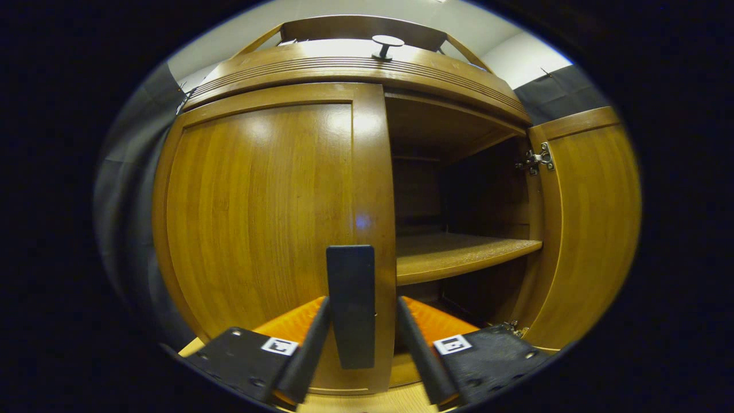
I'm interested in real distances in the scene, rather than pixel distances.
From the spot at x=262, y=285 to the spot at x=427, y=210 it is 439 mm.
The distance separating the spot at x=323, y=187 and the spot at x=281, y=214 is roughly 40 mm.
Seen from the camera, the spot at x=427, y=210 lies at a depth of 476 mm.
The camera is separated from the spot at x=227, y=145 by 122 mm.
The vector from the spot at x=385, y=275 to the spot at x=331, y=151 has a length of 122 mm.
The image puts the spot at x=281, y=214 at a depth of 132 mm.
